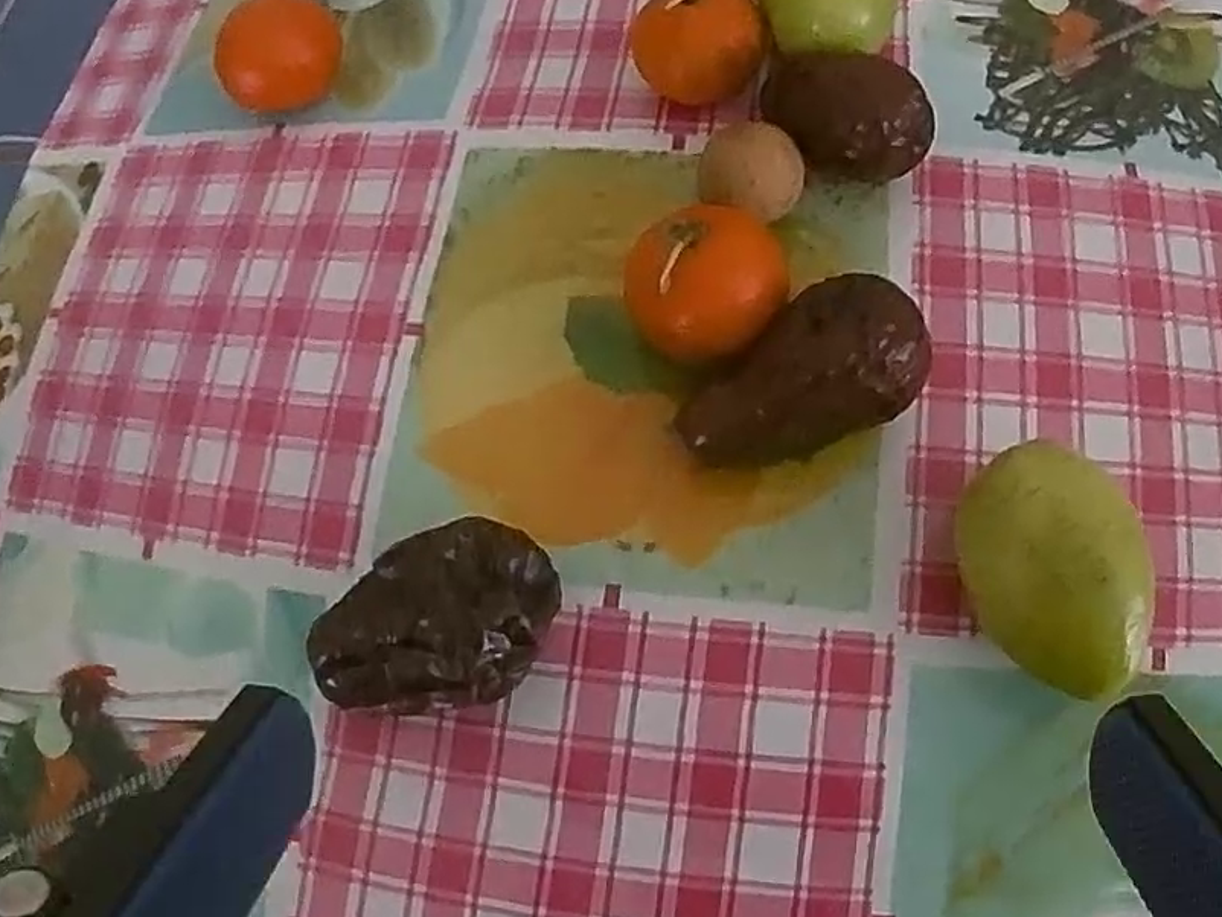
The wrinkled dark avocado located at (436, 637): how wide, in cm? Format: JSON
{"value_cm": 3.5}
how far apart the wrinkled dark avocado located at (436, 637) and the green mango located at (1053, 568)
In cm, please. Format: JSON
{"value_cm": 11.7}
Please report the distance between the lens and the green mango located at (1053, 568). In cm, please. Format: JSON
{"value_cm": 16.3}
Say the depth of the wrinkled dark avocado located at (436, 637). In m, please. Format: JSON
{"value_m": 0.171}
